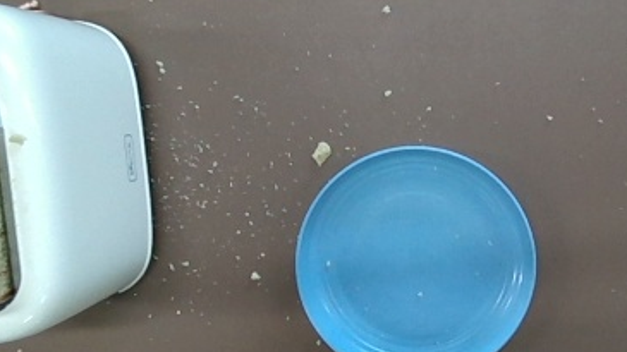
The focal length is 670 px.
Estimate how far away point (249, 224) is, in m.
0.57
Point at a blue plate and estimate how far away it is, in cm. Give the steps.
Pixel: (416, 253)
Edges: (309, 211), (523, 317)
Span in pixels = √((523 − 309)² + (317 − 211)²) = 239 px
Real span ≈ 19.7 cm
Distance = focal length × real span / span in pixels = 670 × 19.7 / 239 = 55.2 cm
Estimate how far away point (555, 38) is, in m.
0.55
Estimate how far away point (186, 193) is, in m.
0.57
